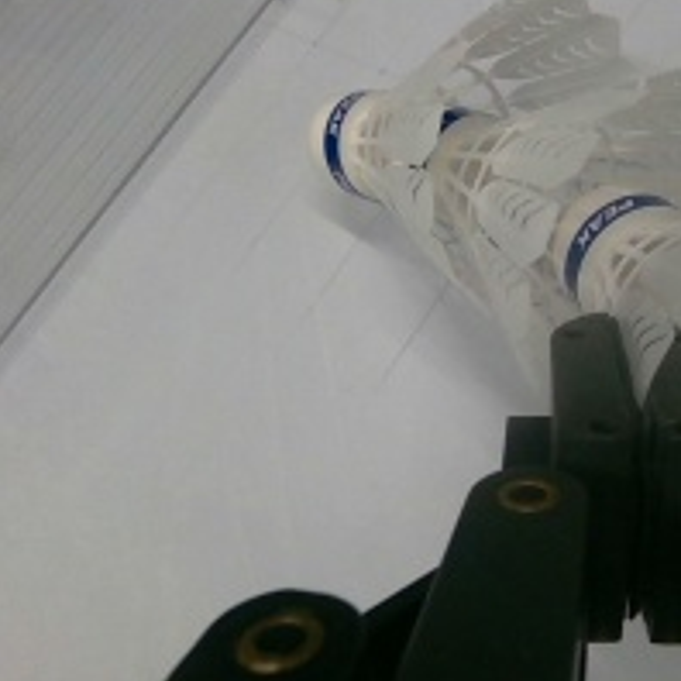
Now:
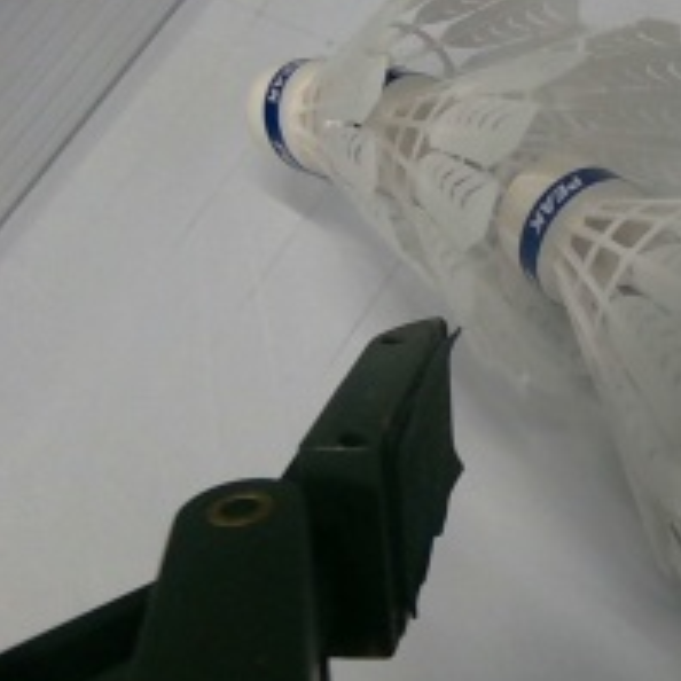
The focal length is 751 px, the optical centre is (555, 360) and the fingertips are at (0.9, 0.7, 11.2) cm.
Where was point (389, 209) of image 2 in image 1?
[444, 236]
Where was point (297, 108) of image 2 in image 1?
[356, 140]
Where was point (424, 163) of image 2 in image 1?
[486, 190]
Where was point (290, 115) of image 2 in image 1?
[349, 146]
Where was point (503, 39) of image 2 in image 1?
[548, 71]
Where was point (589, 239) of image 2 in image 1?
[635, 261]
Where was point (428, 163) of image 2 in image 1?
[490, 190]
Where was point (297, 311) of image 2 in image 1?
[352, 328]
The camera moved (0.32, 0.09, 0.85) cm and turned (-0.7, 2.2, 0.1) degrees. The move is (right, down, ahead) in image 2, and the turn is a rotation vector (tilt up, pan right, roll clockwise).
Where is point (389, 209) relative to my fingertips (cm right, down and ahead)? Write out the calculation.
In image 1: (444, 236)
Lens distortion: small
Without the rotation = (444, 236) rotated by (0.7, -2.2, -0.1) degrees = (414, 226)
Parallax in x = 414 - 389 = 25 px
Pixels from centre = 414 - 555 = -141 px
Depth = (focal length · move right - pixels from centre · move ahead) / parallax = (751 · 0.32 - (-141) · 0.85) / 25 = (240.32 - (-119.85)) / 25 = 360.17 / 25 = 14.4 cm
Right of the camera = (x - centre x) · depth / focal length = (389 - 555) · 14.4 / 751 = -3.2 cm
Down from the camera = (y - centre y) · depth / focal length = (209 - 360) · 14.4 / 751 = -2.9 cm
Offset = (right, down, depth) - fingertips = (-3.2, -2.9, 14.4) - (0.9, 0.7, 11.2) = (-4.1, -3.6, 3.2) cm
Would the fingertips close on that exact spot? no
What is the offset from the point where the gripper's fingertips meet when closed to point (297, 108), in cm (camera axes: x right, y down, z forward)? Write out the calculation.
In image 1: (356, 140)
Lens distortion: small
Without the rotation = (356, 140) rotated by (0.7, -2.2, -0.1) degrees = (324, 128)
Parallax in x = 324 - 297 = 27 px
Pixels from centre = 324 - 555 = -231 px
Depth = (focal length · move right - pixels from centre · move ahead) / parallax = (751 · 0.32 - (-231) · 0.85) / 27 = (240.32 - (-196.35)) / 27 = 436.67 / 27 = 16.2 cm
Right of the camera = (x - centre x) · depth / focal length = (297 - 555) · 16.2 / 751 = -5.6 cm
Down from the camera = (y - centre y) · depth / focal length = (108 - 360) · 16.2 / 751 = -5.4 cm
Offset = (right, down, depth) - fingertips = (-5.6, -5.4, 16.2) - (0.9, 0.7, 11.2) = (-6.5, -6.1, 5.0) cm
Would the fingertips close on that exact spot? no
